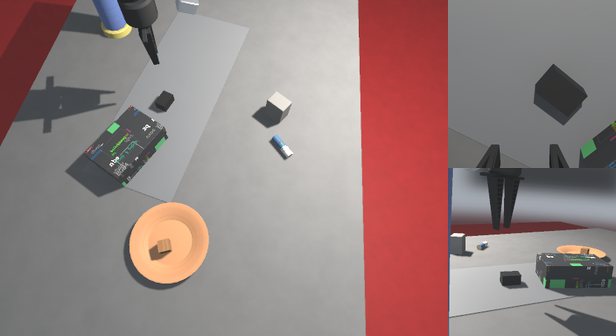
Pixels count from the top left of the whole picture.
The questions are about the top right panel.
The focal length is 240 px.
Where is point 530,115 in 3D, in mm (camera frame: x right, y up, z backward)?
(-2, -37, -283)

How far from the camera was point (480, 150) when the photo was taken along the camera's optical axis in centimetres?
30.1

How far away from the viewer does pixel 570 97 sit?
0.815 feet

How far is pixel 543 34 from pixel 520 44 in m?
0.026

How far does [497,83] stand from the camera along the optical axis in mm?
271

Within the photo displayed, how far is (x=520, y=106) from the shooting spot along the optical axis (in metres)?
0.279

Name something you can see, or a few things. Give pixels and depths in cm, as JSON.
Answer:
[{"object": "block", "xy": [560, 90], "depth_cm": 24.6}]

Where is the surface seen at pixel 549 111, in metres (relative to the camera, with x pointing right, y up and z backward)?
(0.020, -0.032, -0.281)

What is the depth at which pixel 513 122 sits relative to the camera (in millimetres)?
286

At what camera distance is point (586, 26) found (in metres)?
0.249

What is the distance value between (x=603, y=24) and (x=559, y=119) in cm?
11.7

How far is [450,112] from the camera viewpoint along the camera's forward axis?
28.3 cm

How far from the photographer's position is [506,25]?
0.250 metres
